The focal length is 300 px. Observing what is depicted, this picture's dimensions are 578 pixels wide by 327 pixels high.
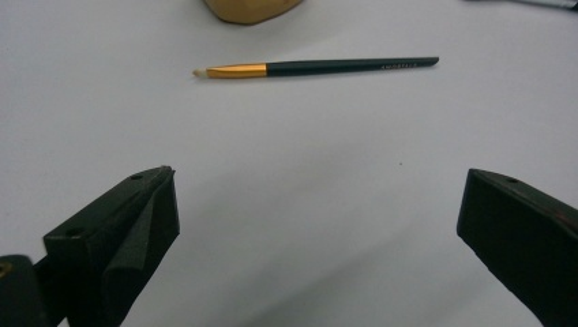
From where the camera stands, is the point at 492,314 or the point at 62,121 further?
the point at 62,121

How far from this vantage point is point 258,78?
181 mm

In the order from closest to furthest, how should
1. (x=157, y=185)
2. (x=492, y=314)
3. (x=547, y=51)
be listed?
(x=157, y=185) → (x=492, y=314) → (x=547, y=51)

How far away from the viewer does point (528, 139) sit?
0.540ft

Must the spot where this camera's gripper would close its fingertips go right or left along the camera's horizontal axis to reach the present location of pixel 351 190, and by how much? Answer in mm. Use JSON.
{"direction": "right", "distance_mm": 21}

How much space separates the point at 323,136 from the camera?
6.38 inches

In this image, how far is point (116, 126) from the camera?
161mm

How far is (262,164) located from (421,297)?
0.10 meters

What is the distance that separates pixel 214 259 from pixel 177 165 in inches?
2.06

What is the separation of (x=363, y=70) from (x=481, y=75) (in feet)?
0.25

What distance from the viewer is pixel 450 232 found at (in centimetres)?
13.9

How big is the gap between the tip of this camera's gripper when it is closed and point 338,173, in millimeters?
41

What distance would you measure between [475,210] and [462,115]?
0.11 metres

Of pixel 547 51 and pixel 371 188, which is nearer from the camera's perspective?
pixel 371 188

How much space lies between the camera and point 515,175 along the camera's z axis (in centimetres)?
15.4

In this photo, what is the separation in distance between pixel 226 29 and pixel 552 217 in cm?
19.9

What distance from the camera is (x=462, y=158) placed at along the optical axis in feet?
0.52

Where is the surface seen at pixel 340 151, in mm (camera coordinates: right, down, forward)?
(27, -6, 158)

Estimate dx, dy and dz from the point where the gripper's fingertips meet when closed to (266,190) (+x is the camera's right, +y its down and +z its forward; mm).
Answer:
(-21, 5, 33)

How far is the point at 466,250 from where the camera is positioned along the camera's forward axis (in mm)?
135

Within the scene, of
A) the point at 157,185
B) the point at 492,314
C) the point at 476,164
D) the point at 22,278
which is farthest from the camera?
the point at 476,164

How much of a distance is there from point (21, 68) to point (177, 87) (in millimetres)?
98

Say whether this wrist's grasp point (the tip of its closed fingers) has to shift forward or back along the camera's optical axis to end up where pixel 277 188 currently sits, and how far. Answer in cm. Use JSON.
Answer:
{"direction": "forward", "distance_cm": 3.3}

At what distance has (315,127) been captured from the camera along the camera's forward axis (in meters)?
0.17

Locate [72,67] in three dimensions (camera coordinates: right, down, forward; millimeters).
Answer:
(-133, -59, 180)

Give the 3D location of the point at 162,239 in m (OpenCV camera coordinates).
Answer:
(-0.035, 0.021, 0.083)
